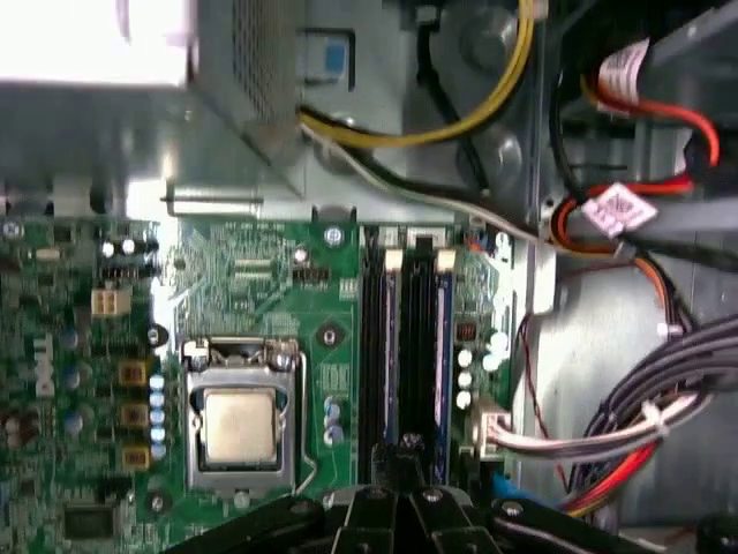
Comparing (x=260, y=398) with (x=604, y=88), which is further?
(x=260, y=398)

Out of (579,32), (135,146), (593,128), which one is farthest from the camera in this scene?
(593,128)

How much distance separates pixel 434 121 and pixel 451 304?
0.279ft

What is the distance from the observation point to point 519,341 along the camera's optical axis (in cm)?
21.5

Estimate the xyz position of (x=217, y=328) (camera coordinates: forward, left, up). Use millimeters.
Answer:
(197, 65, -19)

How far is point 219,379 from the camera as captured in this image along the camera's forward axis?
0.194 m

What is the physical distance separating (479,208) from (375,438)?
4.23 inches

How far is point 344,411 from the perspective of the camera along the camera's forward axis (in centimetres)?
20.3

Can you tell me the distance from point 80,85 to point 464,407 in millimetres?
180

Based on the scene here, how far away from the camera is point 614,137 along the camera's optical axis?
0.205 m

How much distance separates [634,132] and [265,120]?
182mm

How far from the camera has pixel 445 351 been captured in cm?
18.2

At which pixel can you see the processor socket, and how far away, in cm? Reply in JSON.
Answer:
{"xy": [236, 421], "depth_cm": 19.5}

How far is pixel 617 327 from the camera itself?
225 mm

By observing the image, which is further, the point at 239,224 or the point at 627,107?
the point at 239,224

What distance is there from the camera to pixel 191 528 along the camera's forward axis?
20.3cm

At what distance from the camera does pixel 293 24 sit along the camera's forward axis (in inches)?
6.46

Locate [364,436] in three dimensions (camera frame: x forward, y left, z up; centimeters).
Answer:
(19.9, 0.1, -6.7)
